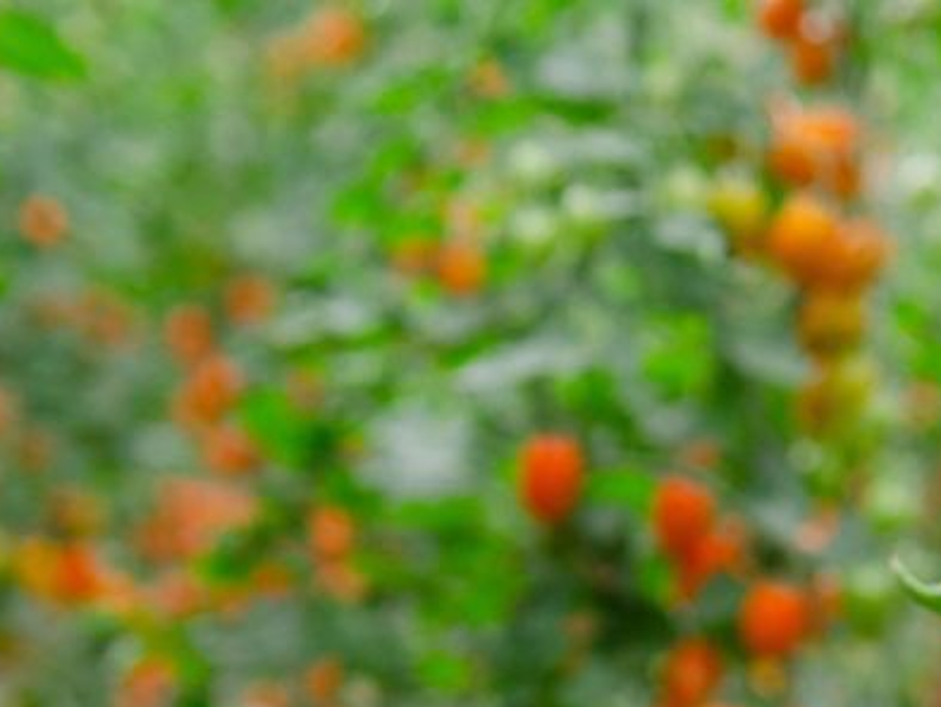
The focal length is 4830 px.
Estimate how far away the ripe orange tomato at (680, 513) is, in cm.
207.7
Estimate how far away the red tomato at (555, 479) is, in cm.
205.8
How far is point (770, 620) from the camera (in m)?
2.078
